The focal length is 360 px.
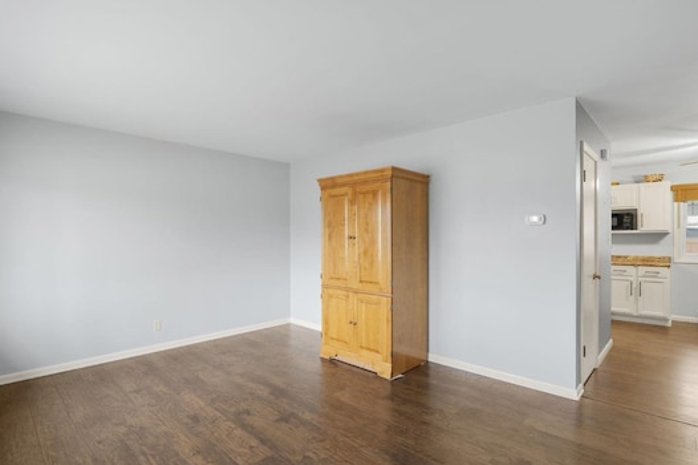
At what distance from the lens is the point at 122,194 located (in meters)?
4.19

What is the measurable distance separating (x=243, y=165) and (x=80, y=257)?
232cm

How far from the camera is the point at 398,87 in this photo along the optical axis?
2992 mm

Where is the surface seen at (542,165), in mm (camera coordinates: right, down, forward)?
(1764, -609, 3336)

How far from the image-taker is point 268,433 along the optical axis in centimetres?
255

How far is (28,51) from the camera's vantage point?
2.40m

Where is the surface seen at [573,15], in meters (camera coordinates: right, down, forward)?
(1.22, -1.17, 2.00)

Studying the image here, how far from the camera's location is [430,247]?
4121 millimetres

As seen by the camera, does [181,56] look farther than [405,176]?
No

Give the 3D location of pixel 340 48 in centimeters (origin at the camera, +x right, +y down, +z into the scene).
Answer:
(-5, -119, 239)

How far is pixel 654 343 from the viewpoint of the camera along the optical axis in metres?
4.68

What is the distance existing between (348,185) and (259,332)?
264 cm

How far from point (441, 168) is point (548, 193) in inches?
45.0

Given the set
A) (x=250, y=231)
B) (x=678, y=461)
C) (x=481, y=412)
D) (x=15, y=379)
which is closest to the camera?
(x=678, y=461)

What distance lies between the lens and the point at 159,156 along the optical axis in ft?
14.8

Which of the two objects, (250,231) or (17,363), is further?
(250,231)

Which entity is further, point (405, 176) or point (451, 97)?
point (405, 176)

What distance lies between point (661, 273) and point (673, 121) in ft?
9.81

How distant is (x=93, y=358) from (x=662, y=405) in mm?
5447

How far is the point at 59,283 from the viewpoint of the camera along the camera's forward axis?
3.74 metres

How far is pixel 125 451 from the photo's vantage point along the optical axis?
235 centimetres

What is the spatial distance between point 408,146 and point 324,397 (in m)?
2.89

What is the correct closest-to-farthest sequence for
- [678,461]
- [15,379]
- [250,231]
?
1. [678,461]
2. [15,379]
3. [250,231]
